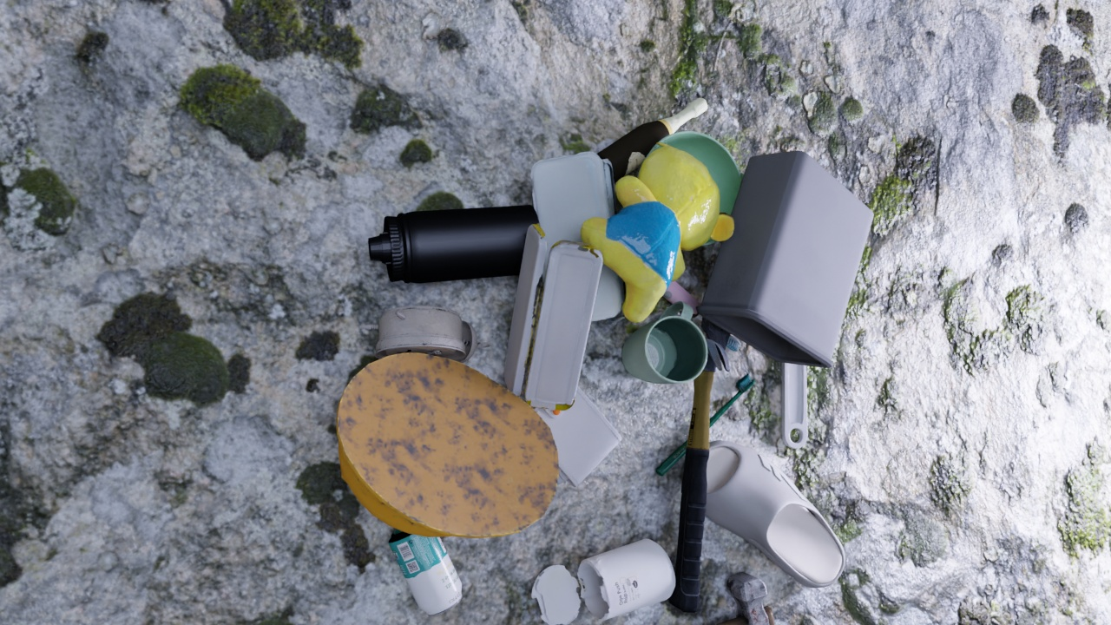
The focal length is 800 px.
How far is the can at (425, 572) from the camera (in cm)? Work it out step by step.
Edges: (397, 530), (435, 614)
Physical size across the line of sight ≈ 10.6 cm
Size in the image = √((435 − 397)² + (614 − 530)²) = 92 px
Depth = focal length × physical size / size in the image = 800 × 10.6 / 92 = 92.2 cm
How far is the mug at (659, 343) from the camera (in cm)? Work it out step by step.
Edges: (621, 350), (707, 350)
Physical size across the line of sight ≈ 10.9 cm
Size in the image = 707 − 621 = 86 px
Depth = focal length × physical size / size in the image = 800 × 10.9 / 86 = 101.4 cm
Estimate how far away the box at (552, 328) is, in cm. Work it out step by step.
Edges: (566, 241), (536, 407)
Physical size across the line of sight ≈ 19.7 cm
Size in the image = √((566 − 536)² + (407 − 241)²) = 169 px
Depth = focal length × physical size / size in the image = 800 × 19.7 / 169 = 93.3 cm
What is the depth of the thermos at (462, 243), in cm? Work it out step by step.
Edges: (368, 249), (525, 241)
Physical size across the line of sight ≈ 18.8 cm
Size in the image = √((525 − 368)² + (249 − 241)²) = 157 px
Depth = focal length × physical size / size in the image = 800 × 18.8 / 157 = 95.8 cm
